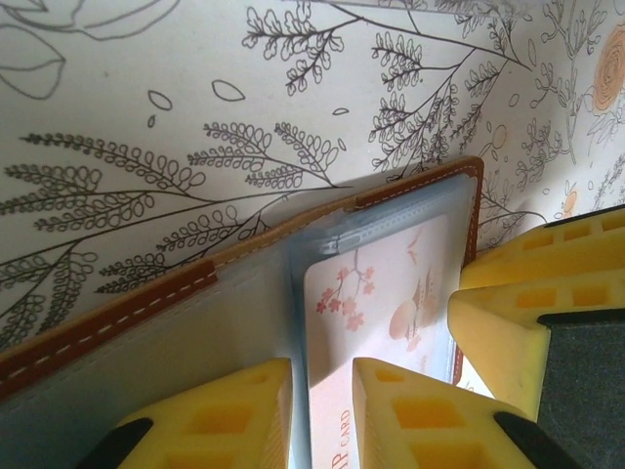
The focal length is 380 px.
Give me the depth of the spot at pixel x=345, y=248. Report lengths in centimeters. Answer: It's 9.0 cm away.
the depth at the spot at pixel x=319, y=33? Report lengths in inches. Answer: Roughly 3.2 in.
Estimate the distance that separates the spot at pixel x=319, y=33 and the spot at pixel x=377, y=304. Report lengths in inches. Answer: 2.7 in or so.
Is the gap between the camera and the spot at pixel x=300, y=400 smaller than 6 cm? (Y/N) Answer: N
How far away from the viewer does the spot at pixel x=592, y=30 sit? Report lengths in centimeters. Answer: That's 15.7 cm.
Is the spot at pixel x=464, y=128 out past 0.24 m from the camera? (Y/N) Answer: N
